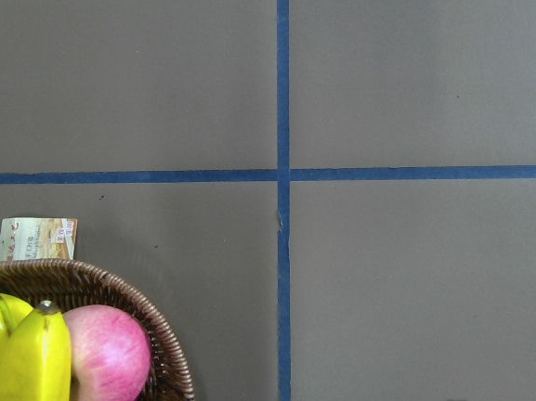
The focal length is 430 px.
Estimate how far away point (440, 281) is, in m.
0.342
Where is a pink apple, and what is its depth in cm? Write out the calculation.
Pixel: (106, 355)
Endpoints: (72, 358), (149, 347)
Size in pixels = √((149 − 72)² + (358 − 347)²) = 78 px
True size ≈ 5.5 cm
Distance = focal length × true size ÷ size in pixels = 430 × 5.5 ÷ 78 = 30.3 cm
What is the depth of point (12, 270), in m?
0.336
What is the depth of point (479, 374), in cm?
33.7
